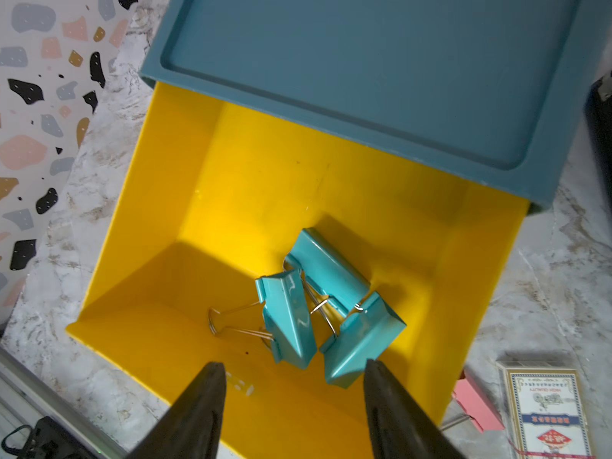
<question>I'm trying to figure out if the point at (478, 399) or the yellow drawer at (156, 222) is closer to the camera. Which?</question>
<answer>The yellow drawer at (156, 222) is nearer.</answer>
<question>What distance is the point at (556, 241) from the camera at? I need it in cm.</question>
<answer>28.1 cm or so.</answer>
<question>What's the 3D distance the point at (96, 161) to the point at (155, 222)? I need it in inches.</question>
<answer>Somewhere around 14.1 in.</answer>
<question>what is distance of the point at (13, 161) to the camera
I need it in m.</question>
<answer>The depth is 0.402 m.</answer>
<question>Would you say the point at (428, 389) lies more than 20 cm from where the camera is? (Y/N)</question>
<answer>N.</answer>
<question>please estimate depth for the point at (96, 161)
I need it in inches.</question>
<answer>16.1 in.</answer>
